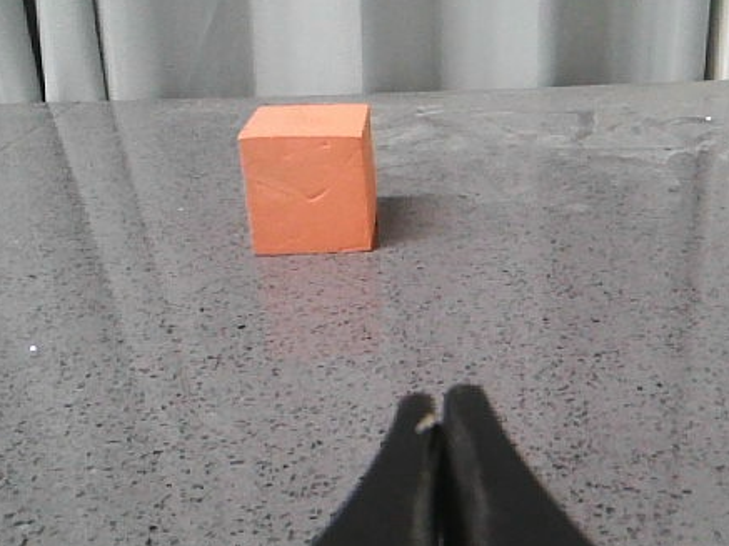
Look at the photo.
Tell me the sideways distance I'd have to cover to line up with the orange cube. Roughly is fine. Write numbers in words.
Left: seventy millimetres
Would moving the gripper 200 millimetres in its pointing direction leave it still before the orange cube? Reply YES or NO.
YES
